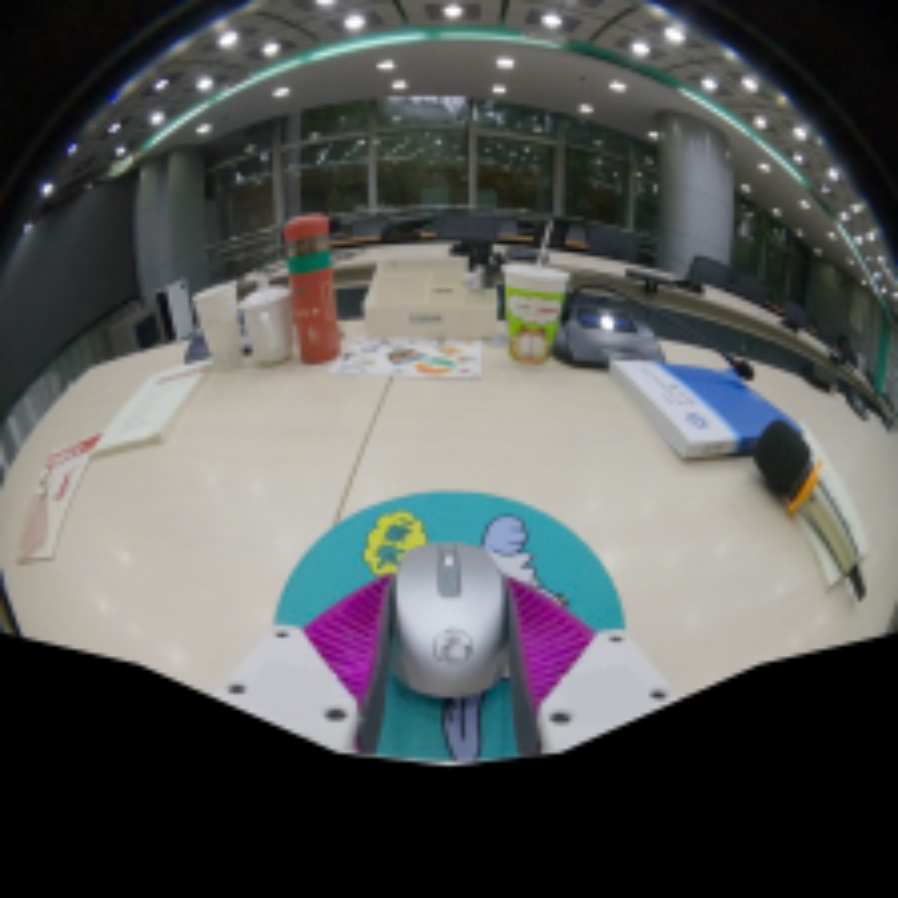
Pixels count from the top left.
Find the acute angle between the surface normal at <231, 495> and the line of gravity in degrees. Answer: 0
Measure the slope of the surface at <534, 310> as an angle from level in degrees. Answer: 89
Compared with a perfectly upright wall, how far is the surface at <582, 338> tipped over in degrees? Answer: 68
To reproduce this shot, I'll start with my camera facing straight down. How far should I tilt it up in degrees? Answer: 52
